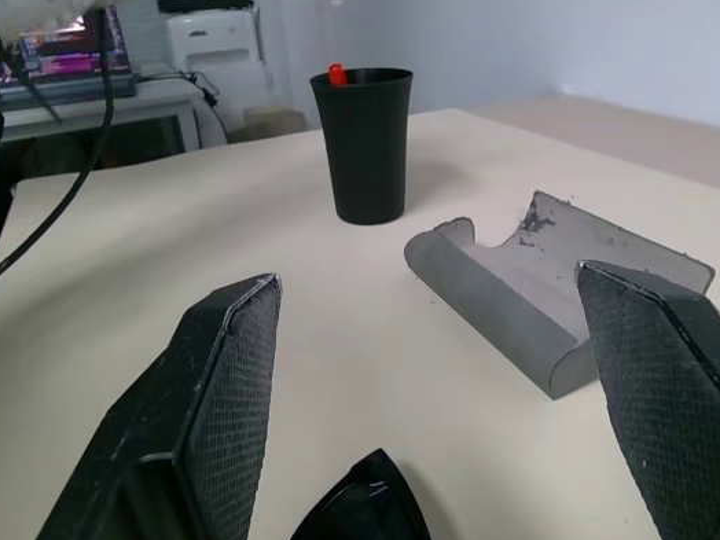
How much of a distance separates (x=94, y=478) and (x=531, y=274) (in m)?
0.326

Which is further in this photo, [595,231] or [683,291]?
[595,231]

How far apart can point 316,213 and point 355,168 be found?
0.073 m

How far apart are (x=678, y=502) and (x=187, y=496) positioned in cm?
6.1

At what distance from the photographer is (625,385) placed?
0.084m

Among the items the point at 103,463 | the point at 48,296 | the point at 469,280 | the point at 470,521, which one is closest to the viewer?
the point at 103,463

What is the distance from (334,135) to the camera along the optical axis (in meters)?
0.415

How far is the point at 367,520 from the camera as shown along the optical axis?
18.8 centimetres

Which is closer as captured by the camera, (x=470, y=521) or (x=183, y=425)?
(x=183, y=425)

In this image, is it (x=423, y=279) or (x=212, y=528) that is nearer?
(x=212, y=528)

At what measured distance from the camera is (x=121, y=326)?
1.122 ft

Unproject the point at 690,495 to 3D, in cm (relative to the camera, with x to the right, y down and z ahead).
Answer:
(4.1, 2.8, 6.7)

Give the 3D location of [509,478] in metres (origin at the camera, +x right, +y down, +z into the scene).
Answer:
(0.060, 0.083, 0.216)

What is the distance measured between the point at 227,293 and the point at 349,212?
366mm

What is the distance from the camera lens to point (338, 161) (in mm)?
424

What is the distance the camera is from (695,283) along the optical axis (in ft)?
0.920

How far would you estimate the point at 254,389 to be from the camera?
8.4 centimetres

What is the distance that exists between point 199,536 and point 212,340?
0.023 m

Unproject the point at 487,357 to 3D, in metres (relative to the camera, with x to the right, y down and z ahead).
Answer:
(0.067, 0.046, 0.287)

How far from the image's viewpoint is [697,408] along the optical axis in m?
0.065

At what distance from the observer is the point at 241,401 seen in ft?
0.251

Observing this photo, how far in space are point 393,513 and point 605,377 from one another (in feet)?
0.394

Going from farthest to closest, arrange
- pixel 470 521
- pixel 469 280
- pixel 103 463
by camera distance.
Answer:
pixel 469 280 > pixel 470 521 > pixel 103 463
